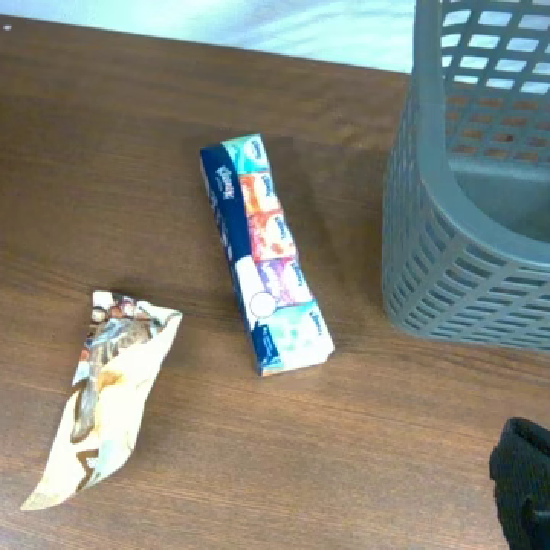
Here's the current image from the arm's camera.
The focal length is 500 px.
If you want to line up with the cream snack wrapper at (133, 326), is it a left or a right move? left
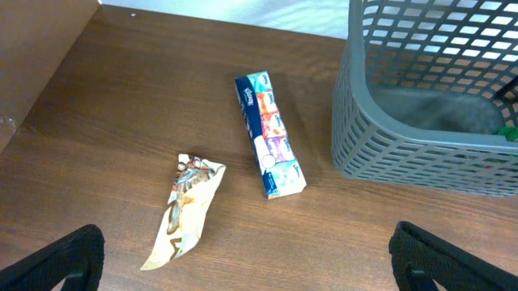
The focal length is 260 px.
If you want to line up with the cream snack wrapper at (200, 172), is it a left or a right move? left
